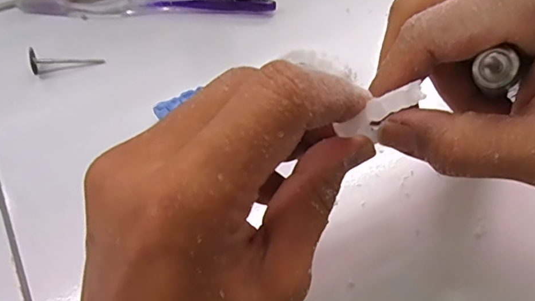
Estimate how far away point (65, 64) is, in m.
0.288
